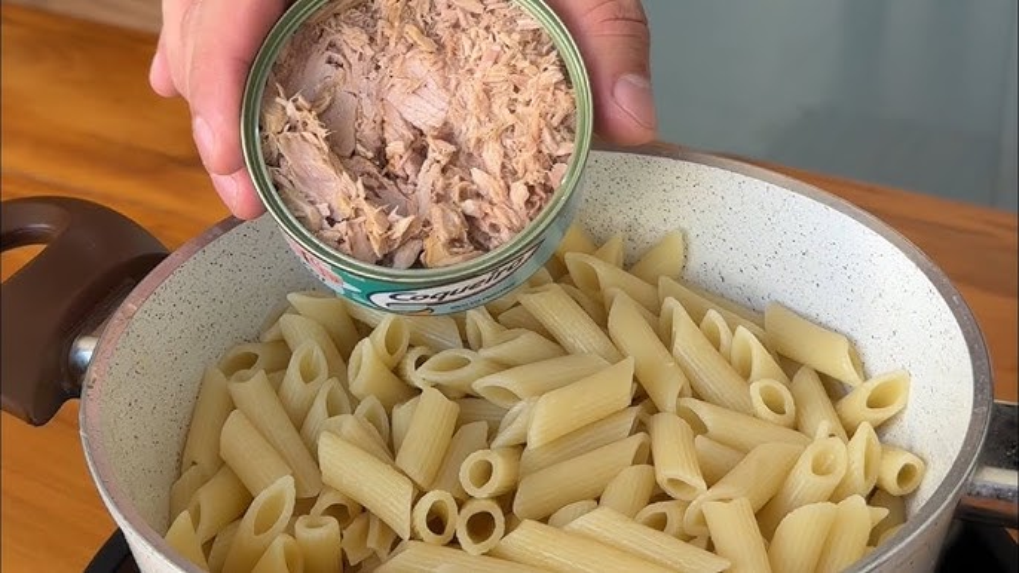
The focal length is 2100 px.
1. How far away does point (682, 171) sit from the point where this was shot, in inches? Number only.
27.5
2. How far away from the viewer does the penne tube located at (577, 477) sit, in inches? Number only.
24.9
3. Quick one: depth of point (137, 330), in inches? Number only.
25.5
4. Would point (320, 8) be more than 34 in from the camera in this shot?
No.
5. What's the distance from my viewpoint to point (889, 395), in inches? Number only.
25.7
